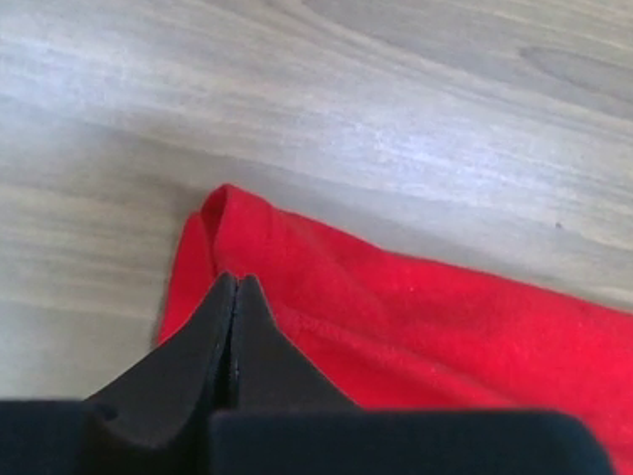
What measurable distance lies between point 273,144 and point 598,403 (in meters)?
0.182

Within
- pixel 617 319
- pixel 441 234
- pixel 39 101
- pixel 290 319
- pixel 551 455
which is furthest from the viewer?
pixel 617 319

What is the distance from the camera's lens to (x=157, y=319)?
0.816 feet

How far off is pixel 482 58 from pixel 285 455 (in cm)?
26.4

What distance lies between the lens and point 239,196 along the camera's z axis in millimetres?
242

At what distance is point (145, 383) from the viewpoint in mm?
85

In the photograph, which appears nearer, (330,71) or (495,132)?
(330,71)

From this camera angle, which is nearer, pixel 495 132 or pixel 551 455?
pixel 551 455

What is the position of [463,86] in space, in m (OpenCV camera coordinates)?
(0.060, -0.062, 0.272)

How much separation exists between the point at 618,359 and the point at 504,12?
0.157m

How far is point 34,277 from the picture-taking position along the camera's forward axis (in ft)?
0.766

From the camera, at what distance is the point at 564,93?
11.25 inches

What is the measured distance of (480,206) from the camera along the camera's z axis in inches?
11.09

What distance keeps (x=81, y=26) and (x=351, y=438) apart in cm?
22.7

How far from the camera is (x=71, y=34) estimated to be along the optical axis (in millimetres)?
225

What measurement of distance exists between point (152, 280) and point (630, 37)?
227 millimetres

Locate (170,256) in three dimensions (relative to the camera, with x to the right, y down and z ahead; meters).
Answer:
(-0.055, 0.007, 0.247)

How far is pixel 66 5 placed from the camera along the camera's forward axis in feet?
0.732

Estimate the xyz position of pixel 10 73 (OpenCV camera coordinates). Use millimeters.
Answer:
(-107, -58, 221)

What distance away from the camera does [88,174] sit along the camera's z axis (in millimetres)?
234

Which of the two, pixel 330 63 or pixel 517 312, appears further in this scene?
pixel 517 312

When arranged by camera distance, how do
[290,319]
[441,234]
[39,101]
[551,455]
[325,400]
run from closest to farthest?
[551,455] < [325,400] < [39,101] < [290,319] < [441,234]
